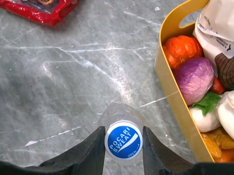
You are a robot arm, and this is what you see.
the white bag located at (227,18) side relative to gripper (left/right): right
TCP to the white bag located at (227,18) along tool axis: 15.5 centimetres
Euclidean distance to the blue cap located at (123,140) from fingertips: 1.7 centimetres
